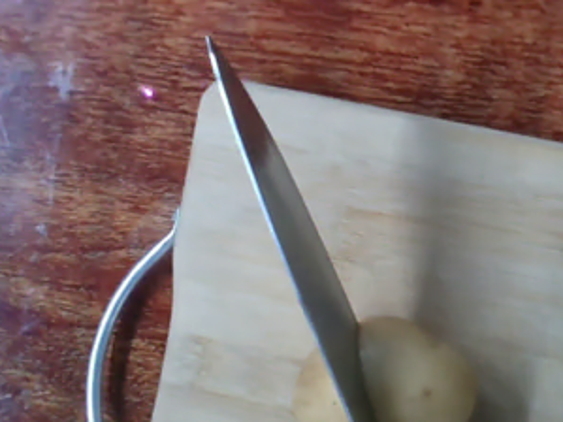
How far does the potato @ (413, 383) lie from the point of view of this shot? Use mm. 271
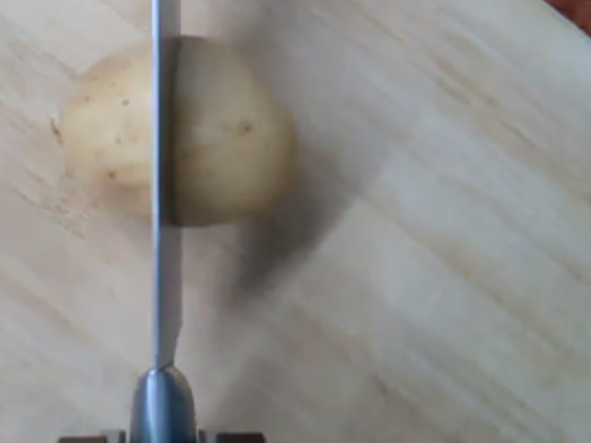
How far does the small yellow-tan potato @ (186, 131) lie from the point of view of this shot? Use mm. 207
